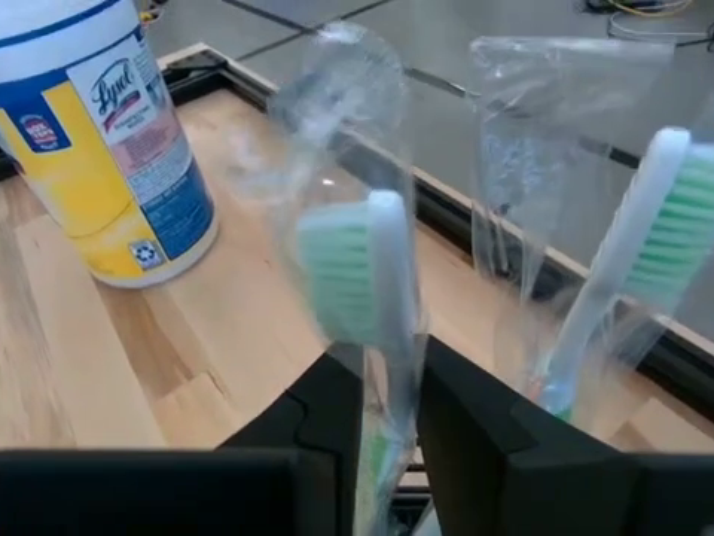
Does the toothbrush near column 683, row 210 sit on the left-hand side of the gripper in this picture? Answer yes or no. No.
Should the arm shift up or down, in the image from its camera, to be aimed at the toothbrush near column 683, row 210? Up.
